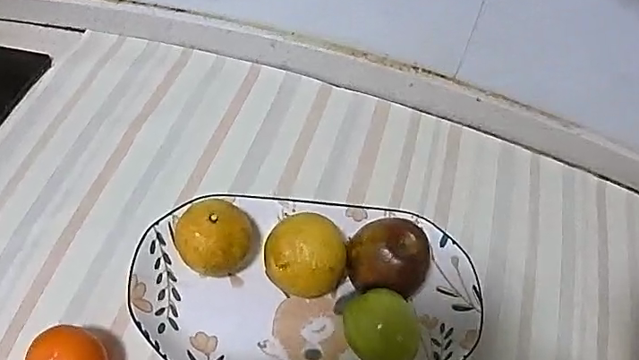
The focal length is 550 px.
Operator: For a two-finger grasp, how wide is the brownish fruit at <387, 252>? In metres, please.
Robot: Approximately 0.064 m
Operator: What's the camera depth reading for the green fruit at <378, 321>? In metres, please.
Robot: Approximately 0.377 m
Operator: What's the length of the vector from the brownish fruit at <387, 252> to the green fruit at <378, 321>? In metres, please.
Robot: Approximately 0.055 m
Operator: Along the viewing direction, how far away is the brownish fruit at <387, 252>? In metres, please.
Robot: Approximately 0.401 m
